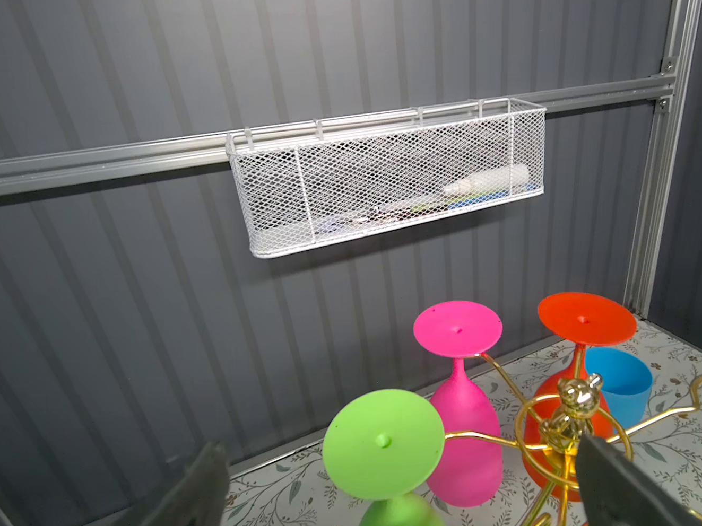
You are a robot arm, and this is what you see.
Operator: depth check: the point at [423, 412] vs the point at [200, 47], which is farther
Robot: The point at [200, 47]
Operator: Which is closer: the point at [564, 225], the point at [117, 10]?
Robot: The point at [117, 10]
Operator: Compute the depth of the point at [445, 276] in camera coordinates.
Robot: 25 inches
Operator: How far is the point at [507, 53] from where the picture was taken?
Robot: 20 inches
Operator: How far back from the lens is the point at [443, 119]?
Robot: 20 inches
Operator: In three-dimensional space, how far apart are the point at [564, 225] and the point at [443, 119]?
Robot: 14 inches
Operator: Checking: how far is the point at [423, 412] from the point at [445, 276]?
Robot: 16 inches
